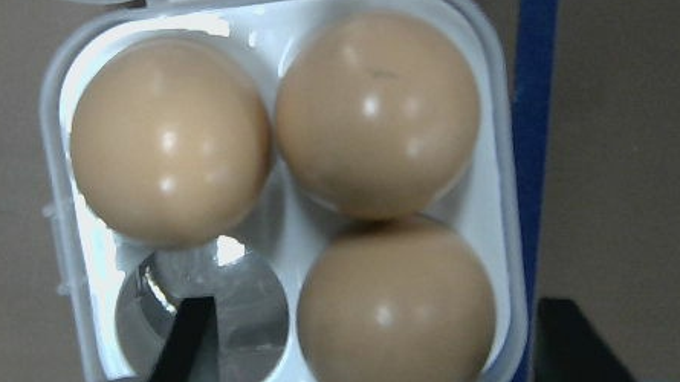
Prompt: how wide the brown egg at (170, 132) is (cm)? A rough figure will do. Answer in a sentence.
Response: From the image, the width of the brown egg at (170, 132) is estimated at 4 cm.

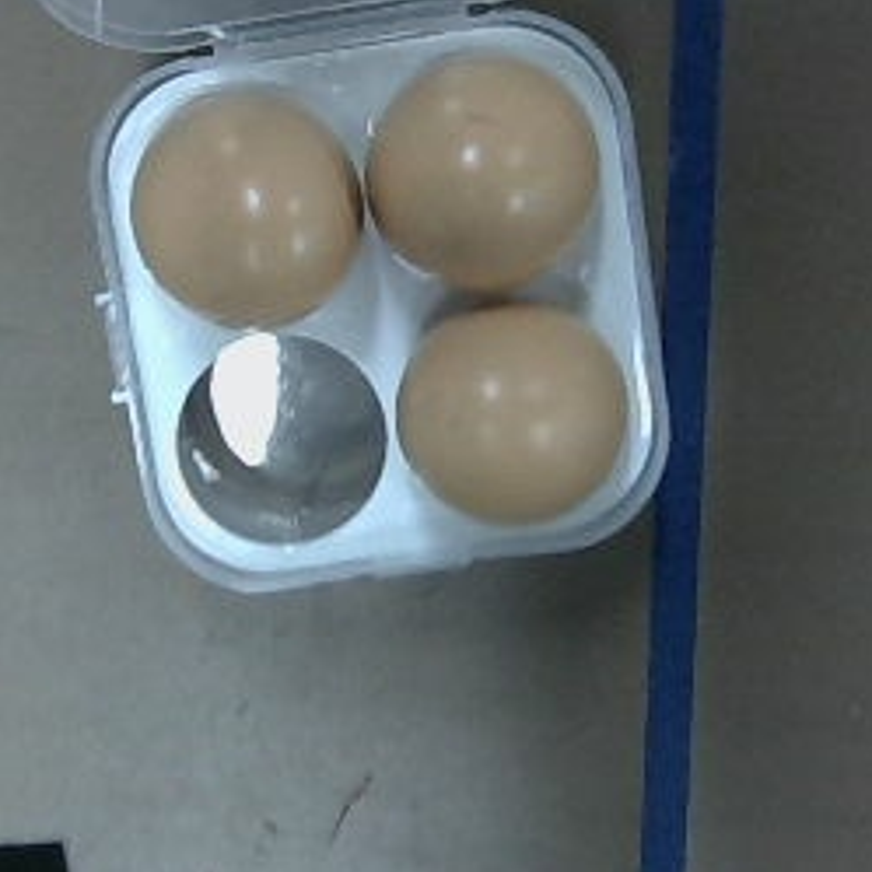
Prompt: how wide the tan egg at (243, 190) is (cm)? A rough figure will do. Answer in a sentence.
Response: From the image, the width of the tan egg at (243, 190) is estimated at 4 cm.

